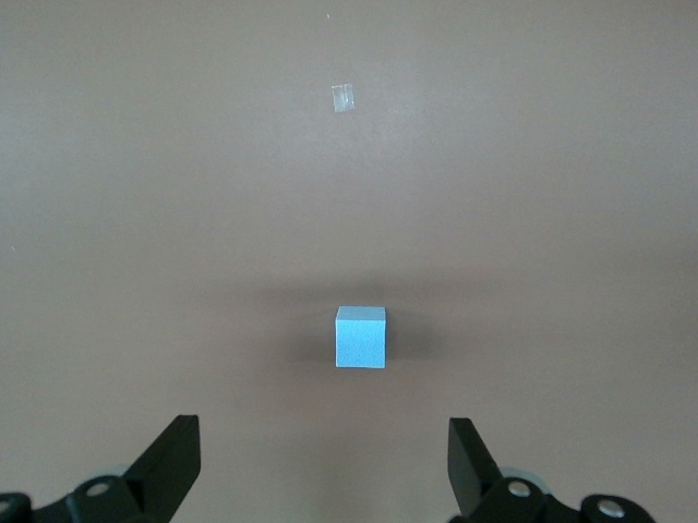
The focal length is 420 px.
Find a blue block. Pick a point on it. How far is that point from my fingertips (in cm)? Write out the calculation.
Where the fingertips would meet: at (325, 425), depth ≈ 16.4 cm
Blue block: at (360, 326), depth ≈ 50.6 cm
Ahead = object depth - fingertip depth = 50.6 - 16.4 = 34.2 cm
Right of the fingertips ≈ 2.0 cm
Down from the fingertips ≈ 1.0 cm
Total distance = sqrt(ahead^2 + right^2 + down^2) = sqrt(34.2^2 + 2.0^2 + 1.0^2) = 34.3 cm
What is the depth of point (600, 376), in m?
0.569
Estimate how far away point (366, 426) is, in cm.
59.5
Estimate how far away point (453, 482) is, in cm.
14.7
